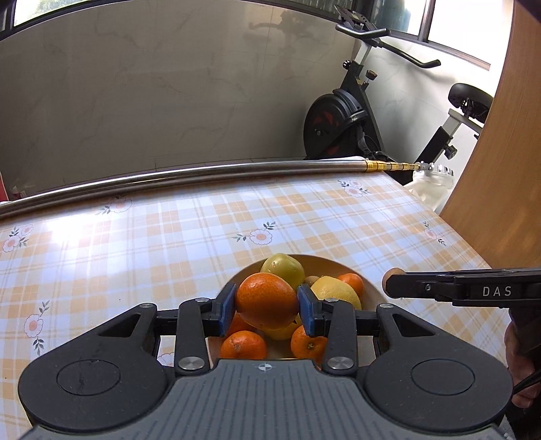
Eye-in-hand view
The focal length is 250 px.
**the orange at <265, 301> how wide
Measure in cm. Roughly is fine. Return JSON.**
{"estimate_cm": 3}

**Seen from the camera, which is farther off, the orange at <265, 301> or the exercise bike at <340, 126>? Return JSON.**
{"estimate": "exercise bike"}

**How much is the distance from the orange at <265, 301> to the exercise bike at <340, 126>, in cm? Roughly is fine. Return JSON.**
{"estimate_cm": 120}

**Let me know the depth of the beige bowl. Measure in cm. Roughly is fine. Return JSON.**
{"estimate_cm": 29}

